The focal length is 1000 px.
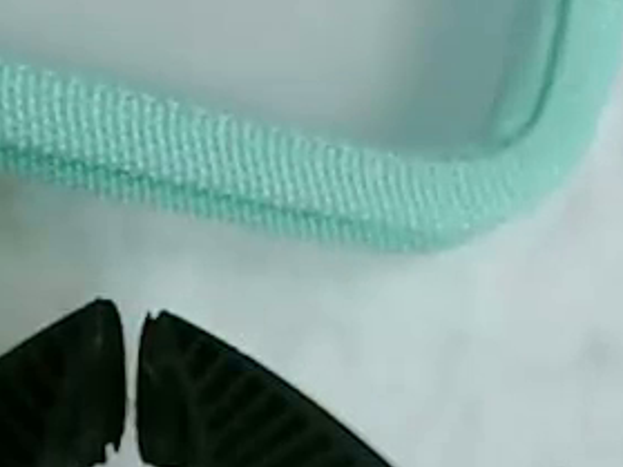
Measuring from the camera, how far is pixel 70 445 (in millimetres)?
114

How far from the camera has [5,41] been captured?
0.467 ft

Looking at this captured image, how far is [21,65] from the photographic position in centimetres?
13.7

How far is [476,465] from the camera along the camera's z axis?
0.502 ft

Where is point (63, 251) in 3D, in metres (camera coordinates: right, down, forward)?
(-0.035, 0.003, 0.139)

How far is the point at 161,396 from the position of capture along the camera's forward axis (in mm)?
122

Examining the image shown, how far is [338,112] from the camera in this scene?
0.484ft

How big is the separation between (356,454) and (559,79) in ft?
0.238

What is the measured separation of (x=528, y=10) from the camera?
157mm

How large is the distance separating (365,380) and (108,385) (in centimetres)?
4.2

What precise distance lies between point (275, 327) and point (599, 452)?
5.3cm

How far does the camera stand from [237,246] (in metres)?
0.145

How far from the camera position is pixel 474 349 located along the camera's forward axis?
155 mm

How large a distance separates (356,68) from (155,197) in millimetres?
35

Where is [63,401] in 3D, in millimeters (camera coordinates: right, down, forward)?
(-28, 19, 112)

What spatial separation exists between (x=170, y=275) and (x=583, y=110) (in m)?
0.065

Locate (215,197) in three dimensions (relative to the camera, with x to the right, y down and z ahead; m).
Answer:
(-0.014, -0.005, 0.146)

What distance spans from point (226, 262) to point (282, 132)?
0.020 meters
